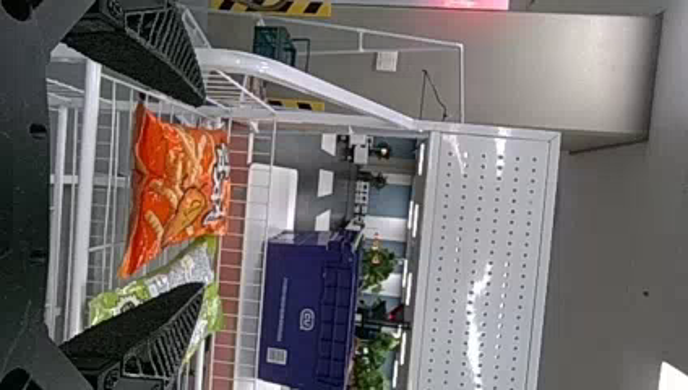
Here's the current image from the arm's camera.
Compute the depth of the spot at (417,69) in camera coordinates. 213.5 centimetres
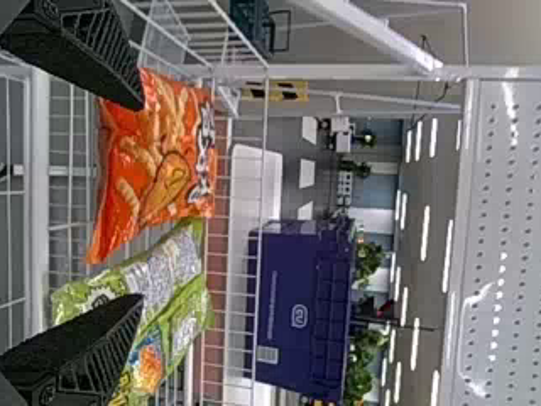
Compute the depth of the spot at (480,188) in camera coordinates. 42.4 centimetres
